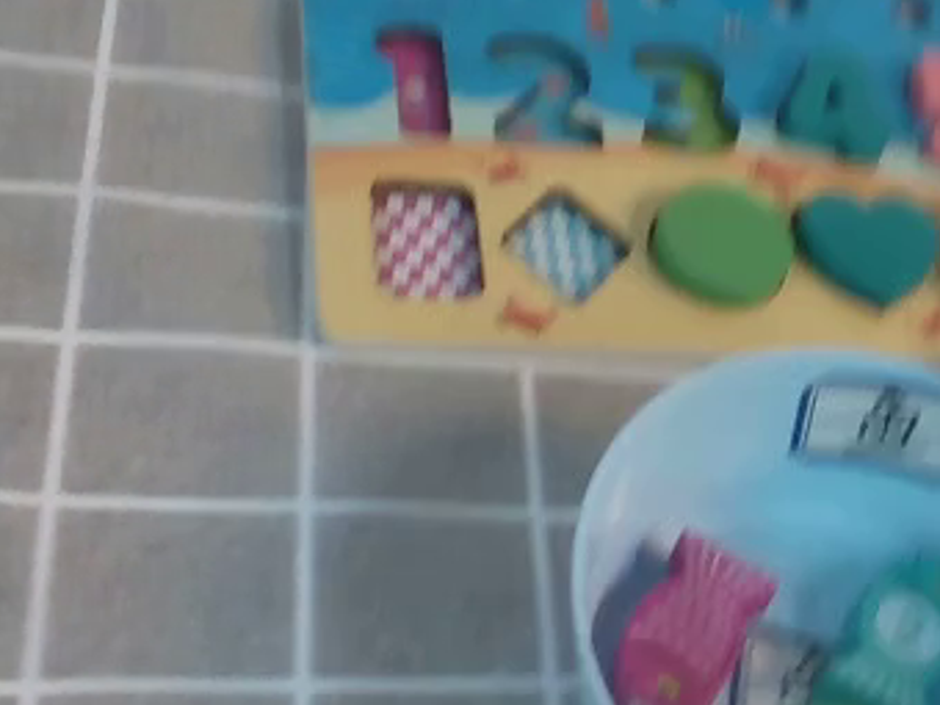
If this photo were printed on thin paper and viewed from the printed side, on which side would the teal heart be: left or right? Answer in JSON.
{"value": "right"}
Want the bowl at <828, 465> farther from the image centre? Push it from which side, left or right? Answer in JSON.
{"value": "left"}
If a curtain were drawn across the photo starting from the left edge, would the bowl at <828, 465> be hidden before the centre is? Answer in JSON.
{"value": "no"}
Measured horizontally, which side edge of the photo is a longer distance from the teal heart: right or left? Answer in JSON.
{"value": "left"}
